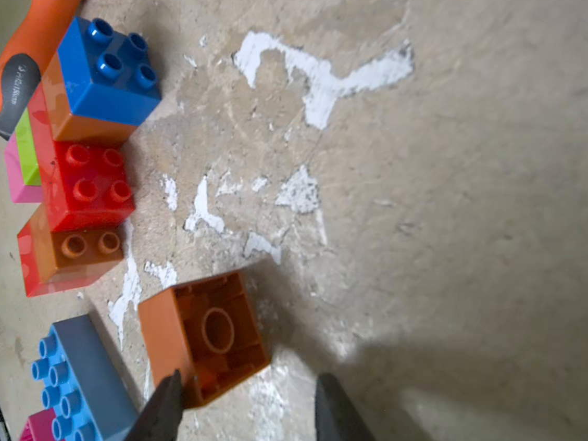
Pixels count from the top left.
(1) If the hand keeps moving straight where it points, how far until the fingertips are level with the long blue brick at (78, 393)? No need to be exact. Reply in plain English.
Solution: I'd say 0.05 m.
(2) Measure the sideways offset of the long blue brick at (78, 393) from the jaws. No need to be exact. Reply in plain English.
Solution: 0.08 m to the left or so.
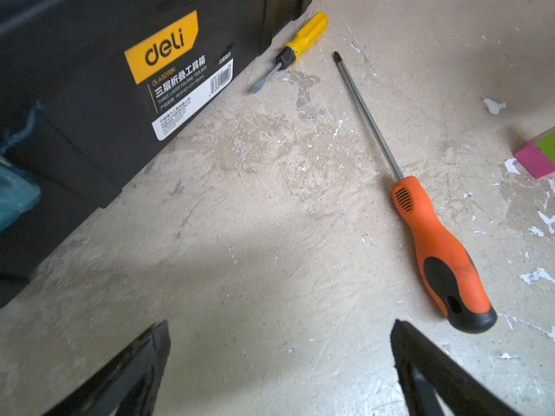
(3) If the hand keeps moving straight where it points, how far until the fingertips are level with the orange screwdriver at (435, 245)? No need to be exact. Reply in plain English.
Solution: I'd say 0.07 m.
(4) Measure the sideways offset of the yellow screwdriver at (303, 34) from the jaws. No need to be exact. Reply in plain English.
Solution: 0.02 m to the right or so.
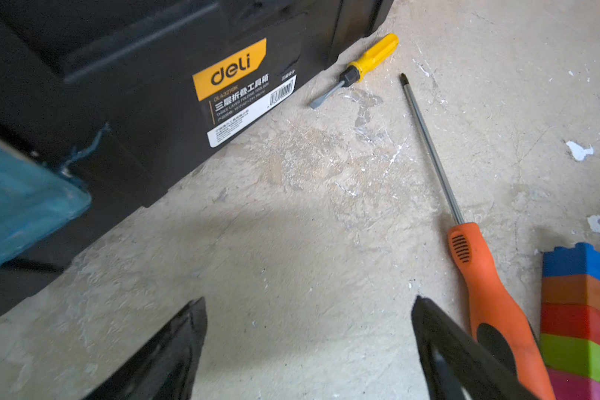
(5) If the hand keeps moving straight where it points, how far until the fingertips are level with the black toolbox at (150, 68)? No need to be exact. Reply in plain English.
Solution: I'd say 0.04 m.
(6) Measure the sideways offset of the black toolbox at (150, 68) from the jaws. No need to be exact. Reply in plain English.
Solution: 0.06 m to the left or so.
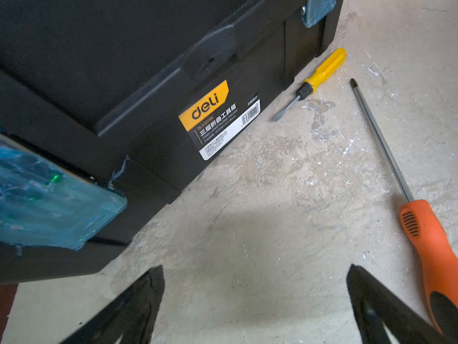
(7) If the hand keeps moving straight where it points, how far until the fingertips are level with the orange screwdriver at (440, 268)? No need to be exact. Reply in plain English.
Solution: I'd say 0.03 m.
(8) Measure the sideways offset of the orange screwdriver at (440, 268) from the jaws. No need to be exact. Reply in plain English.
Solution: 0.13 m to the right or so.
